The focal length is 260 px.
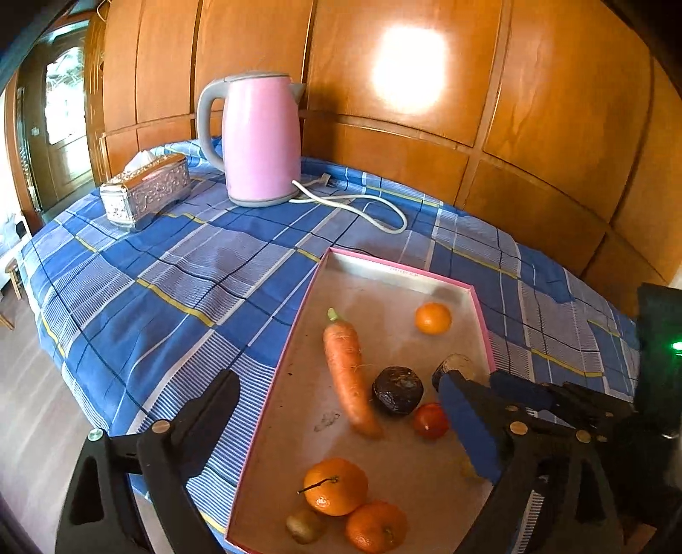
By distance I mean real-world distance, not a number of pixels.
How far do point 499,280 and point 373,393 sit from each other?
30.4 centimetres

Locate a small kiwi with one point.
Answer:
(305,526)

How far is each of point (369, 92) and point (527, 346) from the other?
1.718ft

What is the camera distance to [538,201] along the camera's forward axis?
403 mm

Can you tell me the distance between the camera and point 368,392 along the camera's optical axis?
0.680 ft

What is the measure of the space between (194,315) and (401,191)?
455 millimetres

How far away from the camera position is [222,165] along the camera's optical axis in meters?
0.403

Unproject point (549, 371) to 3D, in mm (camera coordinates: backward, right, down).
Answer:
(-248, 273, 97)

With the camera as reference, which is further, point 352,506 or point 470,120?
point 470,120

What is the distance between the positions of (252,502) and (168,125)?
0.969 metres

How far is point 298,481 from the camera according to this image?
0.483 feet

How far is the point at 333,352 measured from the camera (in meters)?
0.202

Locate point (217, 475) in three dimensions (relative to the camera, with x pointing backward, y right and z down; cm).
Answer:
(-14.2, -8.8, 12.9)

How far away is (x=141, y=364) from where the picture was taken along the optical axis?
0.602 feet

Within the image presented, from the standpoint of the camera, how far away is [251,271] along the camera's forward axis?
0.978ft

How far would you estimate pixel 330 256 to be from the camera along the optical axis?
30.1cm

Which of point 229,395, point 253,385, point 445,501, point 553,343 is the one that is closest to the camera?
point 229,395

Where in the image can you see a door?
(64, 115)

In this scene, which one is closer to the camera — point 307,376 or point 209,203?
point 307,376
